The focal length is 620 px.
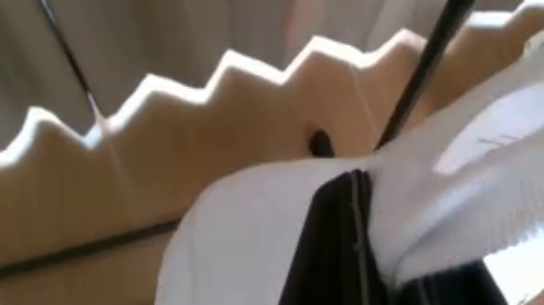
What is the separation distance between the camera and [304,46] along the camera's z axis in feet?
4.57

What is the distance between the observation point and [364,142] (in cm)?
137.3

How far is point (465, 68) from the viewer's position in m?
1.46

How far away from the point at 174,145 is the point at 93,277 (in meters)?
0.32

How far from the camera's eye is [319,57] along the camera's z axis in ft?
4.78

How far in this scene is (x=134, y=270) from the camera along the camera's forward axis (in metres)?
1.23

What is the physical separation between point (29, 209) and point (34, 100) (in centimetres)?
21.8

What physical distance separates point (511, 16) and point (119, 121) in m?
0.98

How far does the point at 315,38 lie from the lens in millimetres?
1415

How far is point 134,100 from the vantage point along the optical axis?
1.37 meters

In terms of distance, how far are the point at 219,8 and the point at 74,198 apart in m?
0.48

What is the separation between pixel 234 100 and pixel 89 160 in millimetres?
332

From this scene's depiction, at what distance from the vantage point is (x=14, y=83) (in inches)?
47.00

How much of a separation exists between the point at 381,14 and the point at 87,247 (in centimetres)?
76.2

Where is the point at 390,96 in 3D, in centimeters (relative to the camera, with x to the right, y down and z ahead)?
(27.5, -12.8, 142.2)

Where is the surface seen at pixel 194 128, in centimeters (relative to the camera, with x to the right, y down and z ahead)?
(-16.3, -4.9, 136.4)

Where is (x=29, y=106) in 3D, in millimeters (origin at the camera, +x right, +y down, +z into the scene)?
(-481, -89, 1295)

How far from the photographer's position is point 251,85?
1415 mm
